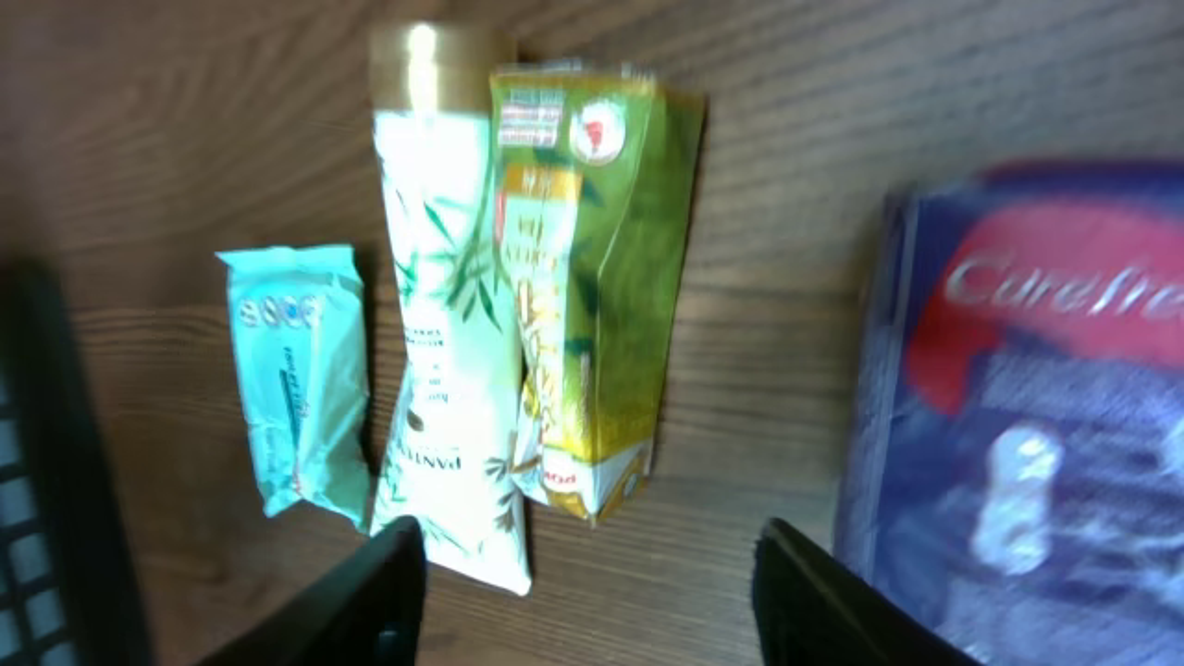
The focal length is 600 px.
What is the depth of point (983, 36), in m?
0.154
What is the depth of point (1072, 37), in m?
0.146
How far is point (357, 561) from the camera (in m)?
0.076
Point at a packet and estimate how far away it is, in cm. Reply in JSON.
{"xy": [298, 333], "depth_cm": 25.8}
